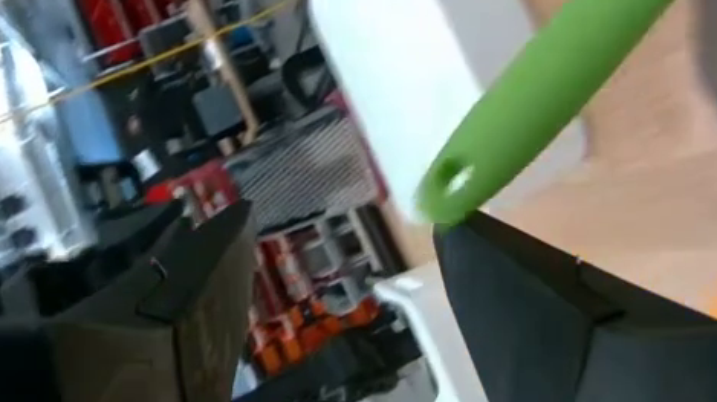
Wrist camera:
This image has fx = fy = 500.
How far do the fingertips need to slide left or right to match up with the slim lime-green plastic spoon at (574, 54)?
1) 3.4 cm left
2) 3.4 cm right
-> 2)
